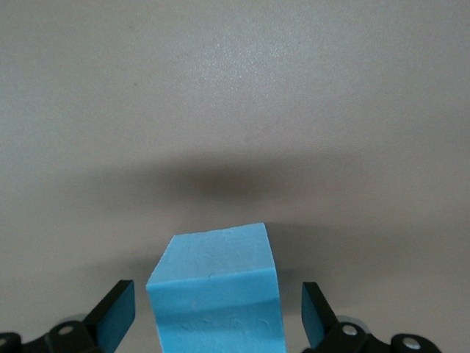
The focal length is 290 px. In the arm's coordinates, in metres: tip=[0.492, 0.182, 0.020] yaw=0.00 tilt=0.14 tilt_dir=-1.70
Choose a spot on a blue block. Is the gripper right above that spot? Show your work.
Blue block: pixel (214, 295)
Where the gripper would land: (219, 287)
Offset right in the picture ≈ 0.002 m
Offset up in the picture ≈ 0.020 m (measured parallel to the ground, though from here the point appears below the landing spot)
Picture right, in the arm's axes = (cos(yaw), sin(yaw)) = (cos(0.00), sin(0.00)) = (1.000, 0.000)
Picture up, in the arm's axes = (-sin(yaw), cos(yaw)) = (0.000, 1.000)
Move = offset right * picture right + offset up * picture up = 0.002 * (1.000, 0.000) + 0.020 * (0.000, 1.000) = (0.002, 0.020) m
Target = tip + move = (0.492, 0.182) + (0.002, 0.020) = (0.494, 0.202) m
Length of the move = sqrt(0.002^2 + 0.020^2) = 0.02010 m
Lined up (within 0.02 m)? 0.02010 >= 0.02, so no
